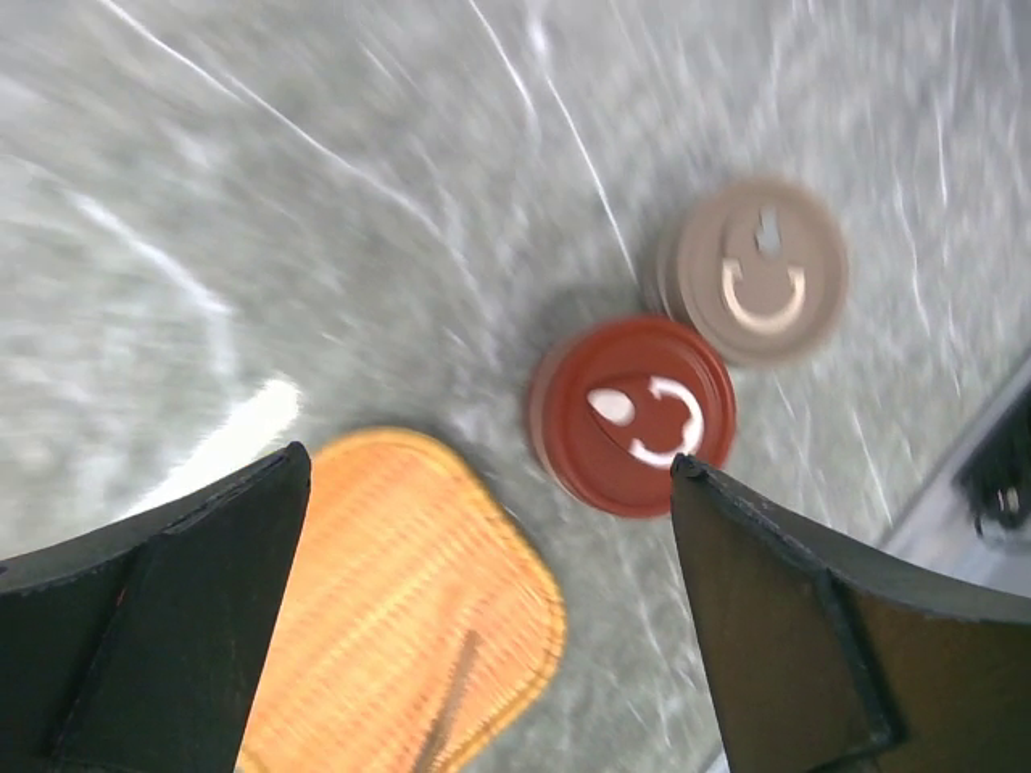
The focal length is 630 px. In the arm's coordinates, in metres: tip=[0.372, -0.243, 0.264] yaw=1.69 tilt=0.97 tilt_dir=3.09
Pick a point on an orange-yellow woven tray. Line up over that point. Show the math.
Orange-yellow woven tray: at (413, 567)
Where the gripper would land: (411, 443)
Gap right in the image ≈ 0.004 m
Gap up in the image ≈ -0.075 m
Image right, in the arm's axes = (cos(yaw), sin(yaw)) = (cos(1.69), sin(1.69)) = (-0.119, 0.993)
Image up, in the arm's axes = (-sin(yaw), cos(yaw)) = (-0.993, -0.119)
Move = gap right × image right + gap up × image up = 0.004 × (-0.119, 0.993) + (-0.075) × (-0.993, -0.119) = (0.074, 0.013) m
New position = tip + move = (0.372, -0.243) + (0.074, 0.013) = (0.446, -0.230) m
Distance to move = √(0.074² + 0.013²) = 0.075 m
Lined up before the move (within 0.02 m)? 0.075 ≥ 0.02, so no
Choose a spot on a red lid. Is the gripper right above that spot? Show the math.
Red lid: at (632, 395)
Where the gripper would land: (411, 443)
Gap right in the image ≈ 0.117 m
Gap up in the image ≈ 0.028 m
Image right, in the arm's axes = (cos(yaw), sin(yaw)) = (cos(1.69), sin(1.69)) = (-0.119, 0.993)
Image up, in the arm's axes = (-sin(yaw), cos(yaw)) = (-0.993, -0.119)
Move = gap right × image right + gap up × image up = 0.117 × (-0.119, 0.993) + 0.028 × (-0.993, -0.119) = (-0.042, 0.113) m
New position = tip + move = (0.372, -0.243) + (-0.042, 0.113) = (0.330, -0.130) m
Distance to move = √((-0.042)² + 0.113²) = 0.121 m
Lined up (within 0.02 m)? 0.121 ≥ 0.02, so no
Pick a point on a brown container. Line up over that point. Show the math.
Brown container: at (753, 266)
Where the gripper would land: (411, 443)
Gap right in the image ≈ 0.195 m
Gap up in the image ≈ 0.108 m
Image right, in the arm's axes = (cos(yaw), sin(yaw)) = (cos(1.69), sin(1.69)) = (-0.119, 0.993)
Image up, in the arm's axes = (-sin(yaw), cos(yaw)) = (-0.993, -0.119)
Move = gap right × image right + gap up × image up = 0.195 × (-0.119, 0.993) + 0.108 × (-0.993, -0.119) = (-0.130, 0.181) m
New position = tip + move = (0.372, -0.243) + (-0.130, 0.181) = (0.242, -0.062) m
Distance to move = √((-0.130)² + 0.181²) = 0.223 m
Lined up before the move (within 0.02 m)? 0.223 ≥ 0.02, so no
